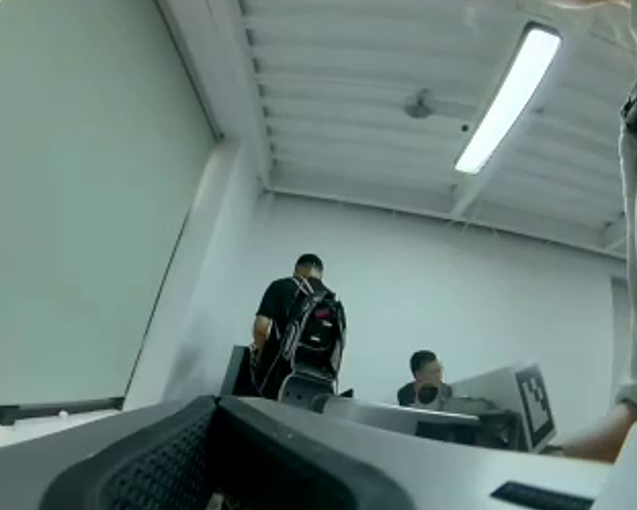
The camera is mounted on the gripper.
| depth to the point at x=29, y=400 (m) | 0.87 |
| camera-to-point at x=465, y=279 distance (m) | 3.42 |
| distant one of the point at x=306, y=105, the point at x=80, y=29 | point at x=306, y=105 |
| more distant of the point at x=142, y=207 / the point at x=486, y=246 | point at x=486, y=246 |
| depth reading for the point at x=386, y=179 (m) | 3.41 |
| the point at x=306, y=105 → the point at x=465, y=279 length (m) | 2.41 |
